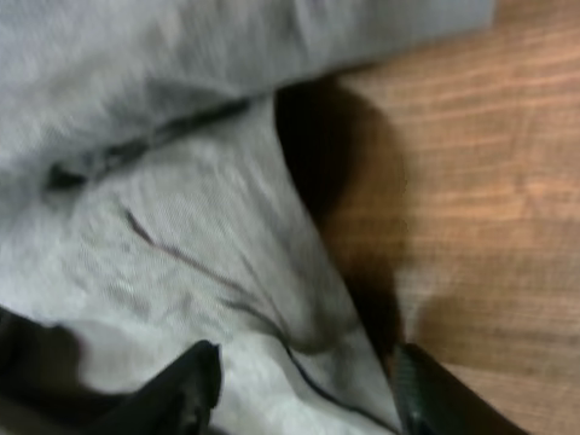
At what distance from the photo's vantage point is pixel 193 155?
0.299ft

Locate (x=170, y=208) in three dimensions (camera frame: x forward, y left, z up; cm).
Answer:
(9.7, 2.9, 0.2)

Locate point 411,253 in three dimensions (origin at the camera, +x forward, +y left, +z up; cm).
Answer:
(9.3, -2.9, -0.9)

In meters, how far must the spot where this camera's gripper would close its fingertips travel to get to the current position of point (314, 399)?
0.02

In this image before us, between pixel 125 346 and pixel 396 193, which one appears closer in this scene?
pixel 396 193

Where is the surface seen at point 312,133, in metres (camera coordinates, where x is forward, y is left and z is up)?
(0.097, -0.006, 0.021)

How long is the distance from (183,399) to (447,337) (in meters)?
0.06

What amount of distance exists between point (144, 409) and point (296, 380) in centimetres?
5.6

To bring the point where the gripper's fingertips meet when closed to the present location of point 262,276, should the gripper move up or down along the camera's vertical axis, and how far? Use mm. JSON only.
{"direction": "up", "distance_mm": 20}

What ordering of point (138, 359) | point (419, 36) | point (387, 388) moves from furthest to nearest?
point (138, 359)
point (387, 388)
point (419, 36)

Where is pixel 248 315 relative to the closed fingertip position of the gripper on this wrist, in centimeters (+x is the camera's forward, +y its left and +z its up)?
(1.1, 1.5, 0.8)

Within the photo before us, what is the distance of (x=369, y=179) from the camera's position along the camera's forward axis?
93 mm

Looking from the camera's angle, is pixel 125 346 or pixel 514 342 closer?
pixel 514 342

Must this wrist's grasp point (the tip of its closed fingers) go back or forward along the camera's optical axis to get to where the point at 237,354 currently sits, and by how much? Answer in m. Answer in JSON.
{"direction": "forward", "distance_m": 0.020}

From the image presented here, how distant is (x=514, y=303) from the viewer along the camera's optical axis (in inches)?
3.35

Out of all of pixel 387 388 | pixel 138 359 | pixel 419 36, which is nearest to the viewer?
pixel 419 36

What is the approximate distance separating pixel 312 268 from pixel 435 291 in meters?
0.03

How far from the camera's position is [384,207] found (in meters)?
0.09

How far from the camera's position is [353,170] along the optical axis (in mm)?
94

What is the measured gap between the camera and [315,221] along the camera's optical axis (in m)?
0.10

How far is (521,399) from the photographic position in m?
0.09

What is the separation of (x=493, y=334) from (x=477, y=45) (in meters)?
0.06

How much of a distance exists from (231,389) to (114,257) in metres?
0.06

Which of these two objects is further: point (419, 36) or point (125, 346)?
point (125, 346)

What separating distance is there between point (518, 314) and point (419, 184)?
0.120 ft

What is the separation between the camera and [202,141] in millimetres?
91

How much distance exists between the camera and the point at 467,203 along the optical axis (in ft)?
0.28
